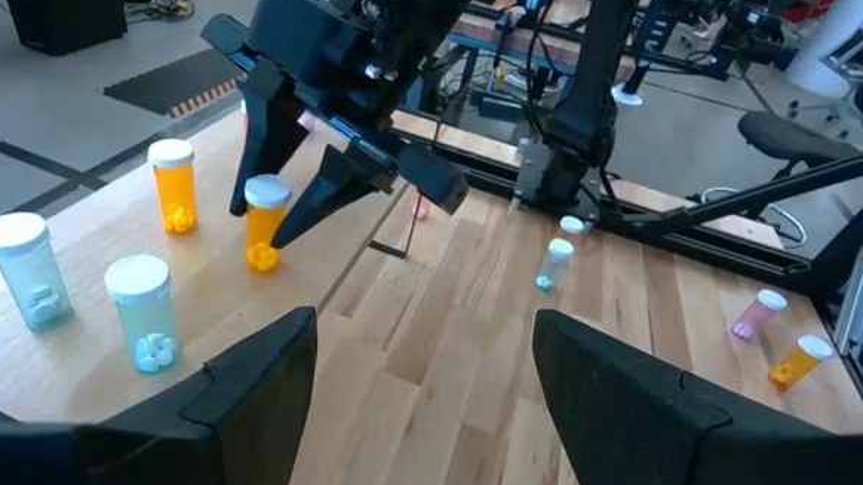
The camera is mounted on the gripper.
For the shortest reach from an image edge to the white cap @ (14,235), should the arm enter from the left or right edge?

Left

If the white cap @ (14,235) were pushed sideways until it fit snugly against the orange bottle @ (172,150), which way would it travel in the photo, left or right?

Right

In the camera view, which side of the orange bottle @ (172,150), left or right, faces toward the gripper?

Right

